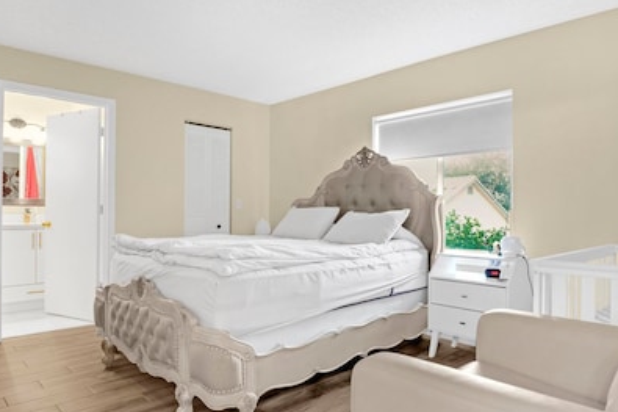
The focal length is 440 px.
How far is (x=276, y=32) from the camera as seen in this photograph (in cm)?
346

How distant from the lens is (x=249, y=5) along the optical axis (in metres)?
3.01

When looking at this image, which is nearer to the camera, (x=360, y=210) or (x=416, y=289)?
(x=416, y=289)

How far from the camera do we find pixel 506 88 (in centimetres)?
363

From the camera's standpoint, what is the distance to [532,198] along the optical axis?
3.49m

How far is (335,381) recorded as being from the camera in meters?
2.79

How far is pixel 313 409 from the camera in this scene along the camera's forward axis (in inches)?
93.8

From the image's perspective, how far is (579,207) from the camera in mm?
3245

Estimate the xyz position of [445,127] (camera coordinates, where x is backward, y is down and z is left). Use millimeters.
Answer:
(-4084, -731, -1269)

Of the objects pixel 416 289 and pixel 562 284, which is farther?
pixel 416 289

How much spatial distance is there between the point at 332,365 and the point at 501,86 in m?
2.64

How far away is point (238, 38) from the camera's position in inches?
141

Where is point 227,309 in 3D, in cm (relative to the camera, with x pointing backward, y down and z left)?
(-222, 52, 41)

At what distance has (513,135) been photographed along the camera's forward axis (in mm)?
3600

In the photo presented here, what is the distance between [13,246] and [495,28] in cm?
536

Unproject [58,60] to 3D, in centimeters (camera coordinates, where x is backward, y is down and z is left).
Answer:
(-403, -135, 233)

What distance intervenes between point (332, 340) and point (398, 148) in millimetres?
2390

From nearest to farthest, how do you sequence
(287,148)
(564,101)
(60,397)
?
(60,397) < (564,101) < (287,148)

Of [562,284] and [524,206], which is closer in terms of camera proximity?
[562,284]

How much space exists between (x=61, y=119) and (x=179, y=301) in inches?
125

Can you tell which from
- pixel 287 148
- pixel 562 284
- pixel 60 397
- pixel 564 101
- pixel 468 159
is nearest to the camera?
pixel 562 284

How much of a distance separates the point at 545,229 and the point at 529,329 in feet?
7.36

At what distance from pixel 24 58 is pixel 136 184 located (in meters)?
1.48
